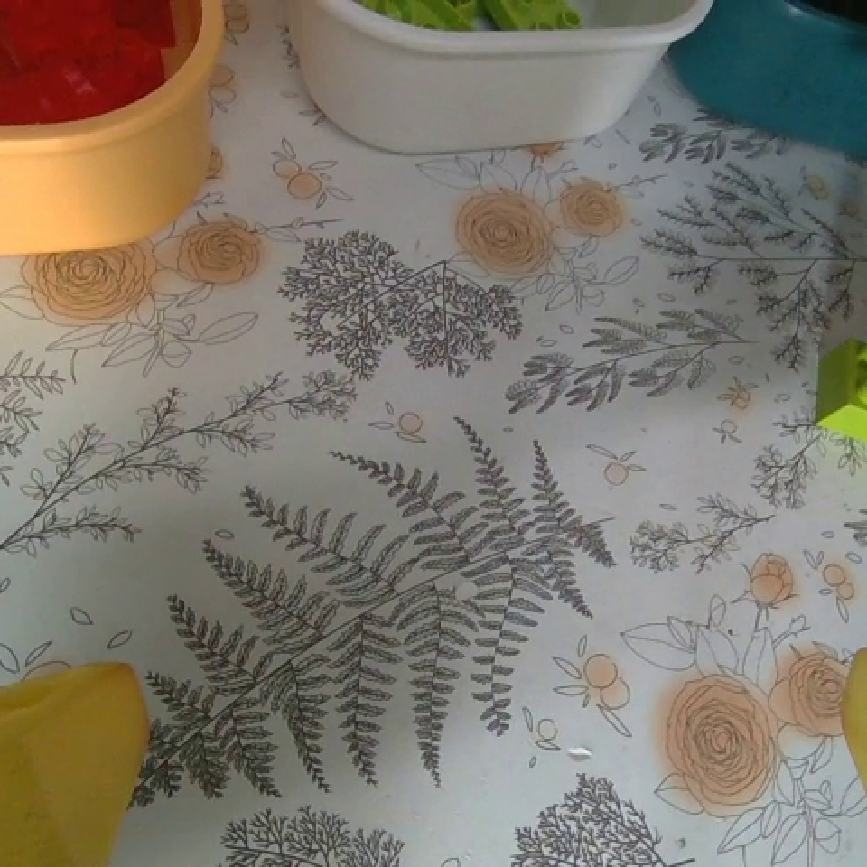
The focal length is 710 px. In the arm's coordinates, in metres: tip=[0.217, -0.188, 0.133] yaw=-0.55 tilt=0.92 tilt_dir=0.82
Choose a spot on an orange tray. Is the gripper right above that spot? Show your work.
Orange tray: at (98, 181)
Where the gripper would land: (388, 731)
Error right in the picture ≈ -0.092 m
Error up in the picture ≈ 0.139 m
Picture right, in the arm's axes = (cos(yaw), sin(yaw)) = (cos(-0.55), sin(-0.55)) = (0.853, -0.523)
Picture up, in the arm's axes = (-sin(yaw), cos(yaw)) = (0.523, 0.853)
Move = error right * picture right + error up * picture up = -0.092 * (0.853, -0.523) + 0.139 * (0.523, 0.853) = (-0.006, 0.167) m
New position = tip + move = (0.217, -0.188) + (-0.006, 0.167) = (0.211, -0.021) m
Distance to move = sqrt((-0.006)^2 + 0.167^2) = 0.167 m
Lined up (within 0.02 m)? 0.167 >= 0.02, so no
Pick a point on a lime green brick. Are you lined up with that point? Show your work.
Lime green brick: at (853, 407)
Where the gripper would land: (388, 731)
Error right in the picture ≈ 0.163 m
Error up in the picture ≈ 0.108 m
Picture right, in the arm's axes = (cos(yaw), sin(yaw)) = (cos(-0.55), sin(-0.55)) = (0.853, -0.523)
Picture up, in the arm's axes = (-sin(yaw), cos(yaw)) = (0.523, 0.853)
Move = error right * picture right + error up * picture up = 0.163 * (0.853, -0.523) + 0.108 * (0.523, 0.853) = (0.196, 0.007) m
New position = tip + move = (0.217, -0.188) + (0.196, 0.007) = (0.413, -0.181) m
Distance to move = sqrt(0.196^2 + 0.007^2) = 0.196 m
Lined up (within 0.02 m)? 0.196 >= 0.02, so no
